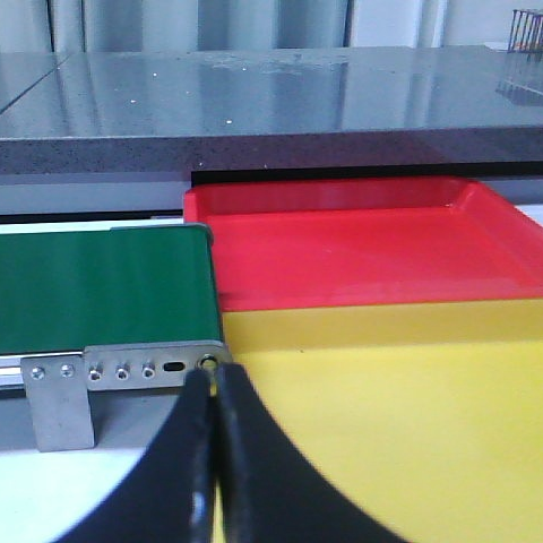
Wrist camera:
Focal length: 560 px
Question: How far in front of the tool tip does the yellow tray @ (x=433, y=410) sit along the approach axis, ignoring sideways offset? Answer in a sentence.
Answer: For the fingertips to be even with the yellow tray @ (x=433, y=410), the arm must advance 20 centimetres.

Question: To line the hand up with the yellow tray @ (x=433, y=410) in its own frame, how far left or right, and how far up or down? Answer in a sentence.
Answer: Aligning the claw with the yellow tray @ (x=433, y=410) in the gripper frame takes 14 centimetres right and 14 centimetres down.

